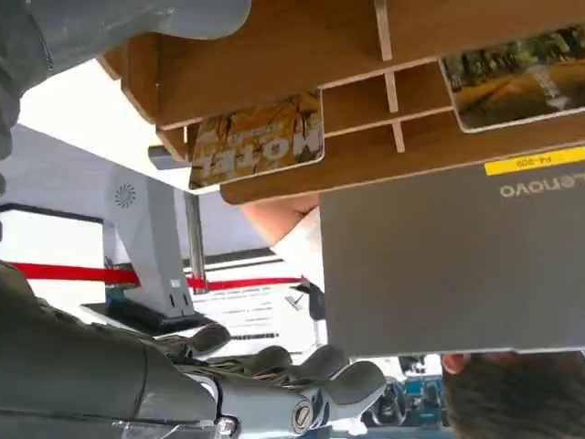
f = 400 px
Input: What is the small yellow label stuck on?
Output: The grey laptop's lid
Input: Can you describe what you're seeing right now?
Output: I see an upside-down view of grey robotic fingers near a wooden rack holding picture cards, with a grey Lenovo laptop beside it and a person partly hidden behind the laptop.
Input: Checking: how far is the surface at <256, 60> from the surface at <218, 163> in centimeters? Number only.
Output: 4.8
Input: Estimate how far the surface at <141, 83> lies from the card near <256, 139> in the physical scene. Answer in centimeters. Number only.
Output: 5.6
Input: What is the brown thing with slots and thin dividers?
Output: It is a wooden rack with picture cards in it.
Input: how far past the card near <256, 139> is the surface at <448, 128>, depth-wise
Answer in centimeters. Number only.
Output: 4.2
Input: Quick check: how far is the surface at <127, 74> from the surface at <448, 128> in centimeters? Number only.
Output: 14.6
